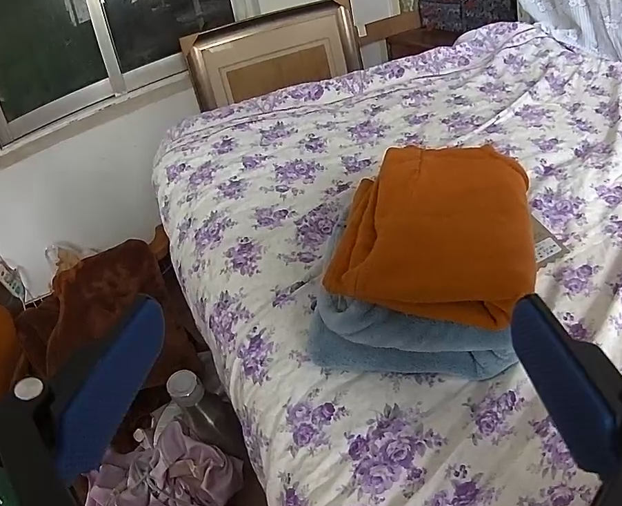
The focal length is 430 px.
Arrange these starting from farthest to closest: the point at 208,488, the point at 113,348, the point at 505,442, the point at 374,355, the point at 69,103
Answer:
the point at 69,103 → the point at 208,488 → the point at 374,355 → the point at 505,442 → the point at 113,348

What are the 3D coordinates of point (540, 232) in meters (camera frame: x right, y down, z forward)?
(0.252, -0.015, 0.418)

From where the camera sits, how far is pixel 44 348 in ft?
1.797

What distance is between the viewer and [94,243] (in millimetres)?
1587

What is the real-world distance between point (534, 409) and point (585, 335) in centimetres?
9.2

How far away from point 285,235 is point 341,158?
0.200m

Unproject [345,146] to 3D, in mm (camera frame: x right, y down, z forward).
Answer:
(55, -172, 667)

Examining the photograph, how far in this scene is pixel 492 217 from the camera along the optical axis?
0.311 meters

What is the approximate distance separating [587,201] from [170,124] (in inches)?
56.19

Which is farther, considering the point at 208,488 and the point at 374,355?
the point at 208,488

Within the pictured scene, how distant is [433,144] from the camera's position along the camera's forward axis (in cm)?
61.9

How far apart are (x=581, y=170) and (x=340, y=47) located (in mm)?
1255

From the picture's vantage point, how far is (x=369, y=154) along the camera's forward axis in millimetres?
632

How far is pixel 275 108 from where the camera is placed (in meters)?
0.819

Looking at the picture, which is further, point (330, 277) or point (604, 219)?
point (604, 219)

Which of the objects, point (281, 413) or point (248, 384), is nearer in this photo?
point (281, 413)

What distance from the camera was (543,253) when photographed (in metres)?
0.395

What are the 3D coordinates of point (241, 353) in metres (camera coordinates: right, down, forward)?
(-0.069, 0.100, 0.409)

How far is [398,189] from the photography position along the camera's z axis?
1.159ft

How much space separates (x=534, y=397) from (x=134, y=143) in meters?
1.533

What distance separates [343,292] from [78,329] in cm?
46.9

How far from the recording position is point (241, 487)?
611mm

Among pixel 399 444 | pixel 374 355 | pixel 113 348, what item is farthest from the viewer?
pixel 374 355
